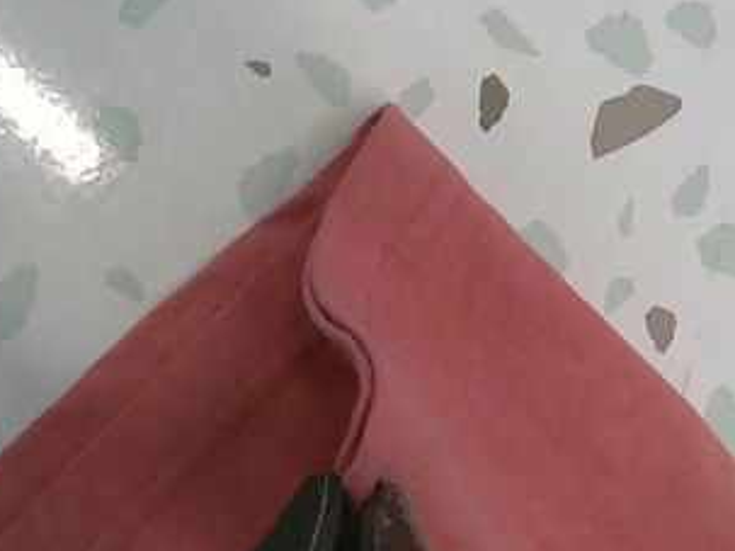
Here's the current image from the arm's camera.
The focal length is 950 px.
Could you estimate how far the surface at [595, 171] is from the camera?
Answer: The scene depth at the surface at [595, 171] is 221 mm.
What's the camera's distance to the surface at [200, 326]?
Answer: The camera is separated from the surface at [200, 326] by 191 mm.
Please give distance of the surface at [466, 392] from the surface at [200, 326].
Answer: Measured in 3D, the distance from the surface at [466, 392] to the surface at [200, 326] is 60 mm.
